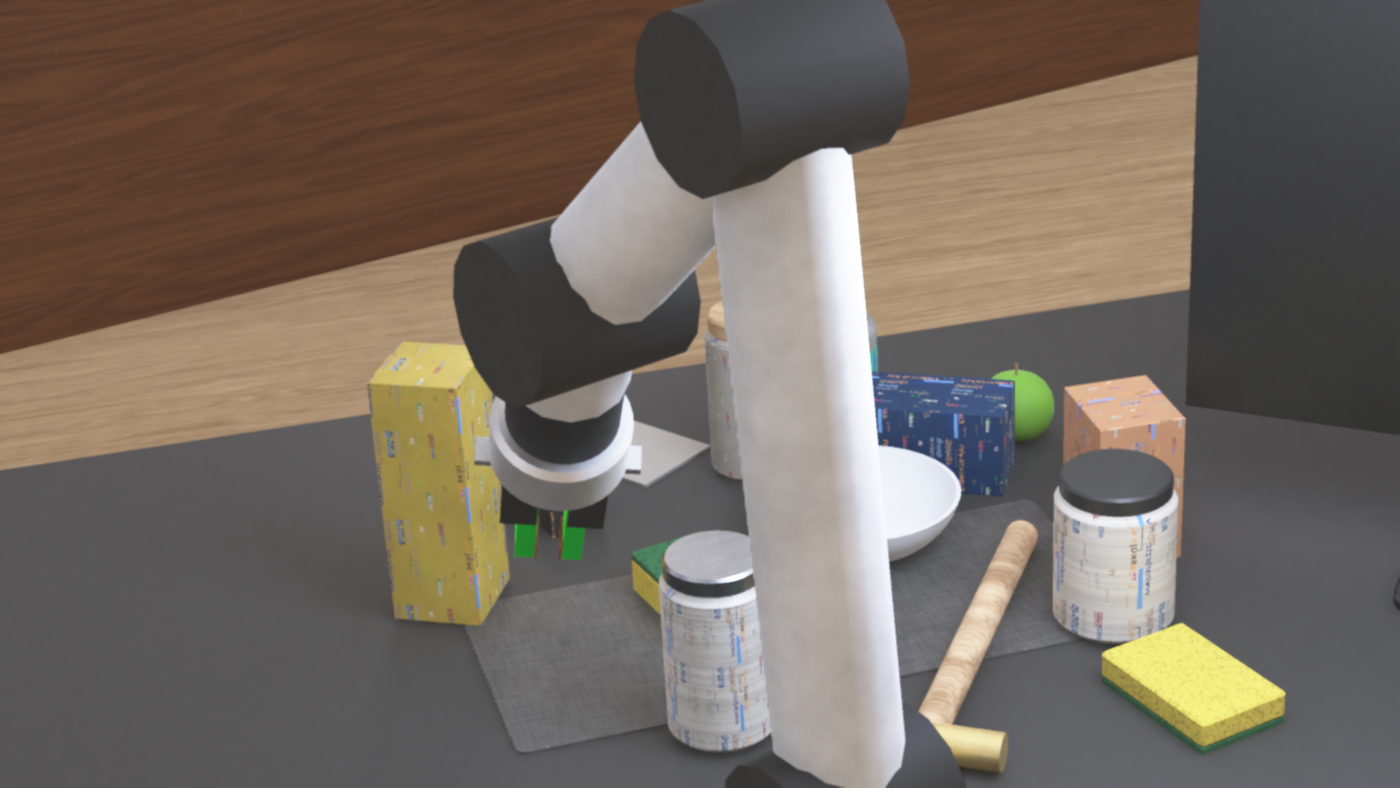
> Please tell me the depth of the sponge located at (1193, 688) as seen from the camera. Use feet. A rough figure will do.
Approx. 6 feet.
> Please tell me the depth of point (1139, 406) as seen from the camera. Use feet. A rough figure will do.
Approx. 6 feet.
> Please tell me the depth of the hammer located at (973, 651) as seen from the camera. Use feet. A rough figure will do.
Approx. 6 feet.
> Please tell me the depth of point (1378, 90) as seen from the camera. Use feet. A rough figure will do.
Approx. 6 feet.
